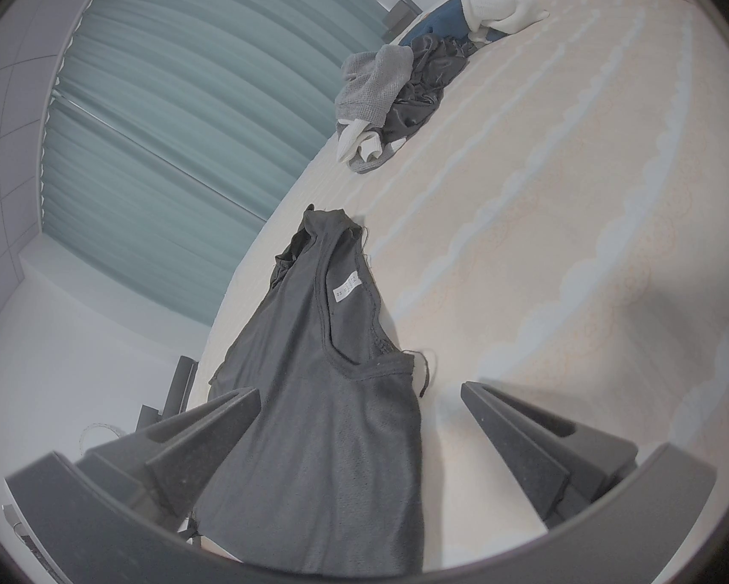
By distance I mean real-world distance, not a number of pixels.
Q: I want to know how far point (497, 93) is from point (467, 147). Roughly is fine.
A: 9 cm
Q: Which is the far one, point (497, 93) or point (518, 204)?
A: point (497, 93)
Q: How much distance separates the camera from point (209, 279)? Roughly is fine.
A: 188 cm
Q: Between point (386, 309) and point (222, 284), which is nearer the lens?
A: point (386, 309)
Q: Tell me: point (467, 147) or point (165, 207), which is nearer the camera?
A: point (467, 147)
